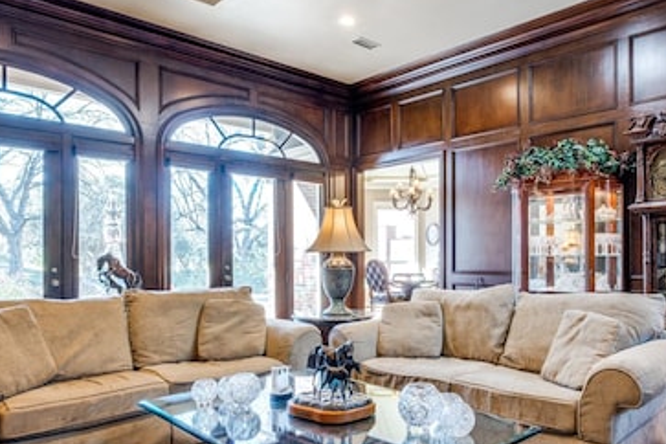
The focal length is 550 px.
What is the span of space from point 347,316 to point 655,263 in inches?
99.2

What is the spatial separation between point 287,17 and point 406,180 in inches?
248

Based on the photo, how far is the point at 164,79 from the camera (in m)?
5.77

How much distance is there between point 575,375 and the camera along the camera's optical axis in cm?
261

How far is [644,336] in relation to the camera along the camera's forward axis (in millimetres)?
2794

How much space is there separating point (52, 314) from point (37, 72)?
8.55ft

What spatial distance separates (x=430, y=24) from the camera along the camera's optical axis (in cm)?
518

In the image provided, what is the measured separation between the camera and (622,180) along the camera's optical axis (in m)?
4.48

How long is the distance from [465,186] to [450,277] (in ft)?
3.32

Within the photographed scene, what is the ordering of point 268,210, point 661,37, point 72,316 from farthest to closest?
point 268,210, point 661,37, point 72,316

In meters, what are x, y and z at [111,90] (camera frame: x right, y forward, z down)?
(-1.97, 5.45, -1.18)

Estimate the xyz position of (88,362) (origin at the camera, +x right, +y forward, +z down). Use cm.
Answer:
(-137, 336, 81)

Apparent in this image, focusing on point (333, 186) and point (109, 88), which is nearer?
point (109, 88)

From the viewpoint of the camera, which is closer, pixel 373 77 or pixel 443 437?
pixel 443 437

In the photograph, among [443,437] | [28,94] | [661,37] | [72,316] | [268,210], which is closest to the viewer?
[443,437]

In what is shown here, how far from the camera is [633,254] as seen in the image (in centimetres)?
439

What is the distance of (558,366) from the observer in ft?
9.06

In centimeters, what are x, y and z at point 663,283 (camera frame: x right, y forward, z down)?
(266, 412, 49)

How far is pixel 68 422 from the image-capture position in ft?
9.44

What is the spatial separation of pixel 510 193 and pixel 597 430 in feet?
11.1

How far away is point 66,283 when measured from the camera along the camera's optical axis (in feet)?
17.0

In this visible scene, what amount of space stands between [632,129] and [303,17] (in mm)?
3004

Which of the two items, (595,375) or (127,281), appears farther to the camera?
(127,281)
